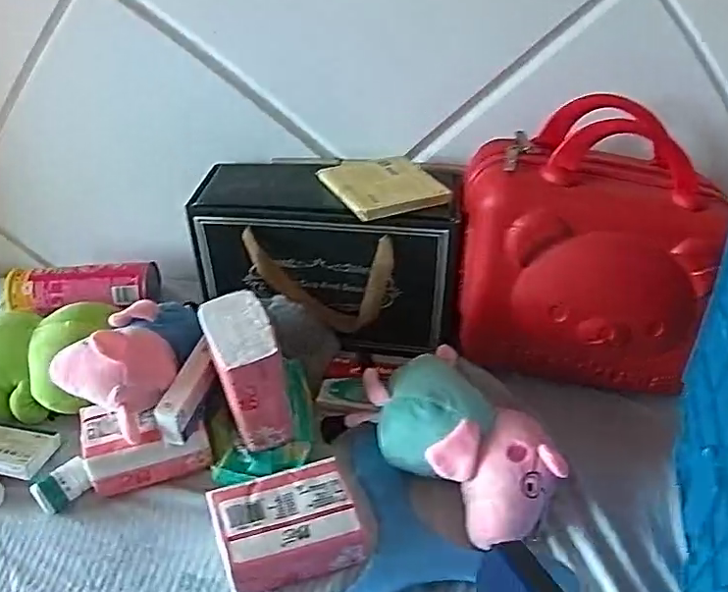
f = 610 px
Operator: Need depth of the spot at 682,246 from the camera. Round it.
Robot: 0.52m
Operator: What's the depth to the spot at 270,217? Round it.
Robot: 0.60m
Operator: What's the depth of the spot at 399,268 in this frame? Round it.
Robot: 0.62m
